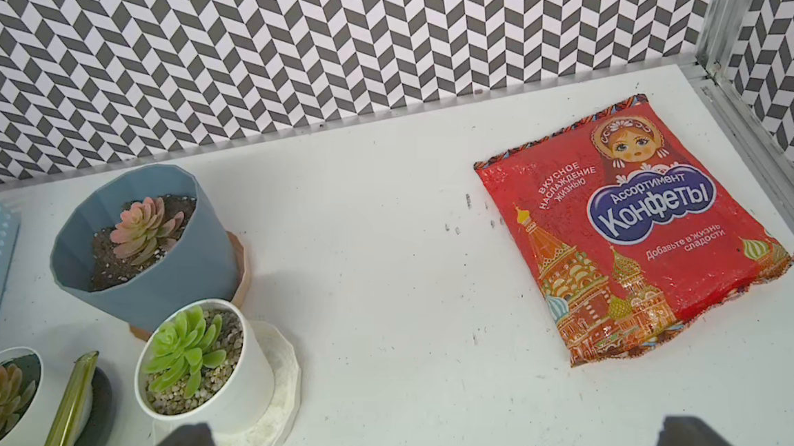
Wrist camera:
Depth-wise, of the red candy bag and the green succulent at column 183, row 338, the nearer is the green succulent.
To fit around the red candy bag, the fingers should spread 0.193 metres.
